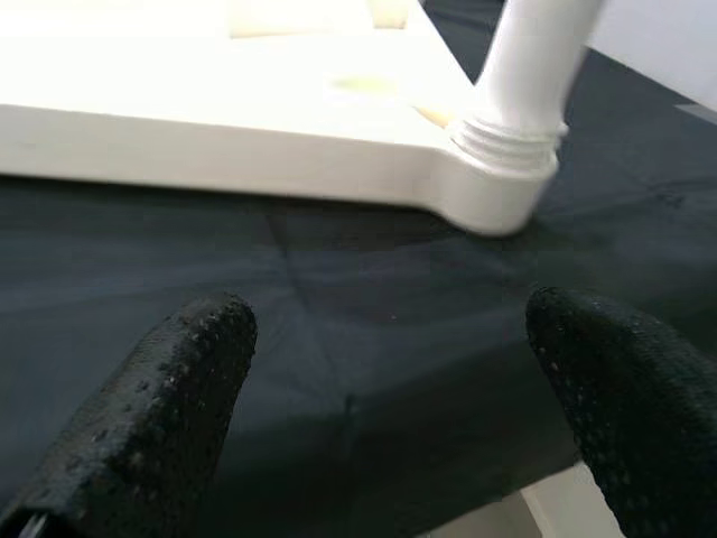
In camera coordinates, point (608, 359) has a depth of 74 millimetres.
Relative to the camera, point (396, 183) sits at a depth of 225 millimetres.
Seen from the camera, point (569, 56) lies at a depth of 199 millimetres.
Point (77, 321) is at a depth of 154 millimetres.
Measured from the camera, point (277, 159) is 213 millimetres away.
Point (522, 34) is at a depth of 194 millimetres.
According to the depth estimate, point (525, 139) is 210 millimetres from the camera.
